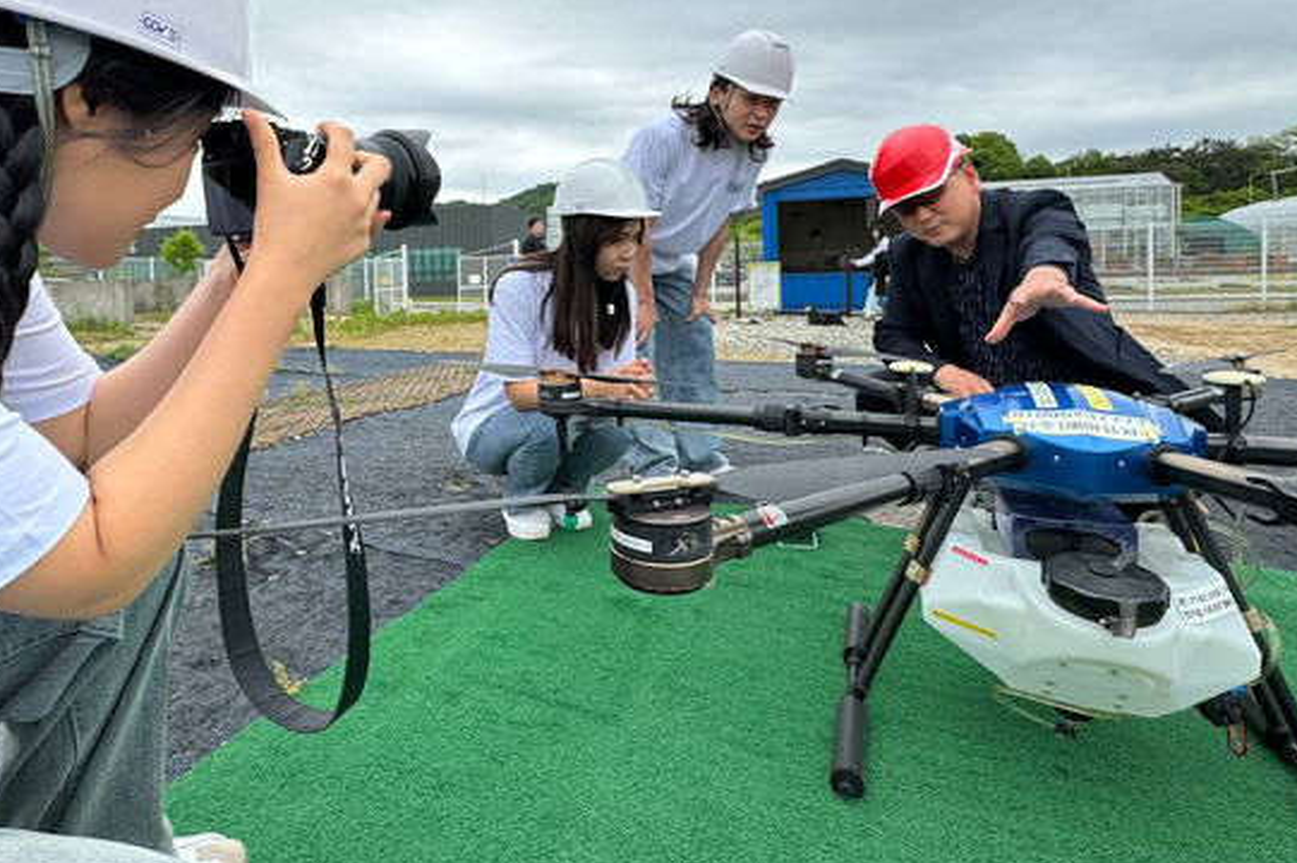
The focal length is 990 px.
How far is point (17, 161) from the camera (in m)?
0.679
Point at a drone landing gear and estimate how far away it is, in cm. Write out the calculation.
Location: (883, 634)
Edge pixels: (833, 789), (948, 473)
Size in pixels = √((948 - 833)² + (789 - 473)²) = 336 px
Real size ≈ 42.8 cm
Distance from the camera = focal length · real size / size in pixels = 990 · 42.8 / 336 = 126.1 cm
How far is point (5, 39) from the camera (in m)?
0.691
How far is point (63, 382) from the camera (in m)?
0.988
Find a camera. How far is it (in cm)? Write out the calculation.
Location: (308, 159)
Edge pixels: (204, 173), (439, 173)
Size in pixels = 439 - 204 = 235 px
Real size ≈ 20.8 cm
Distance from the camera = focal length · real size / size in pixels = 990 · 20.8 / 235 = 87.6 cm
